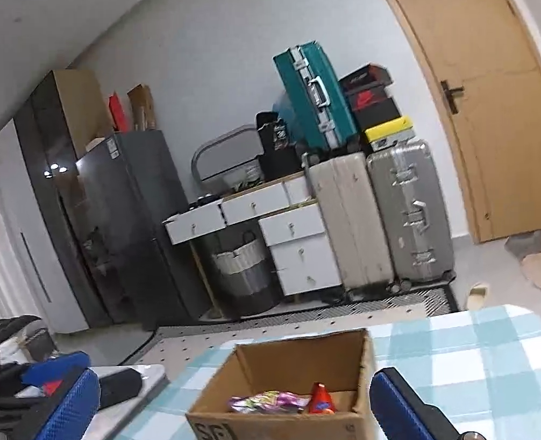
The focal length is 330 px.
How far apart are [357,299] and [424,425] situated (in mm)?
1811

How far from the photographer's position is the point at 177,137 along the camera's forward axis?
8.136 ft

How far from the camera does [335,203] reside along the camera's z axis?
174.1cm

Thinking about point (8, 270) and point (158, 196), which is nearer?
point (158, 196)

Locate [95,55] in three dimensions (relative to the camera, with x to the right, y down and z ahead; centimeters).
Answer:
(-157.8, -166.3, 256.1)

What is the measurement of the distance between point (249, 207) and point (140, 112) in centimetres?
132.9

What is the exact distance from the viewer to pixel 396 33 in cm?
189.7

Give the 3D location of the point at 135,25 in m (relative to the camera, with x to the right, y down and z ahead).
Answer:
(-1.102, -1.793, 2.392)

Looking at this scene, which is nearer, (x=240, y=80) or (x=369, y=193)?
(x=369, y=193)

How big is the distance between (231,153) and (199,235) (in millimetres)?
676

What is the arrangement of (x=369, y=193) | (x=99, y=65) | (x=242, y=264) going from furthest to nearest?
(x=99, y=65), (x=242, y=264), (x=369, y=193)

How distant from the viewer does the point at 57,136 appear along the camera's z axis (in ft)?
7.563

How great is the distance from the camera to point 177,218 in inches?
80.09

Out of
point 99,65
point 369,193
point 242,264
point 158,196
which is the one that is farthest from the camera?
point 99,65

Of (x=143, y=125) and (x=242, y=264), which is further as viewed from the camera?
(x=143, y=125)

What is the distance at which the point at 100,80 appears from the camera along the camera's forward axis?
2.587m

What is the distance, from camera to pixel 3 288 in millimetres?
2520

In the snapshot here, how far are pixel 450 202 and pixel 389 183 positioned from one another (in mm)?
743

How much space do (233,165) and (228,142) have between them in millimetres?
170

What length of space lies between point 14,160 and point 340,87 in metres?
3.015

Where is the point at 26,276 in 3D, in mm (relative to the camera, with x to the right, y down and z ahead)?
(-2592, 500, 2788)

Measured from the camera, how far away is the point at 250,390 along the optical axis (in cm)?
43.6

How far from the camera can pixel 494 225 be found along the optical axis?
1941 millimetres
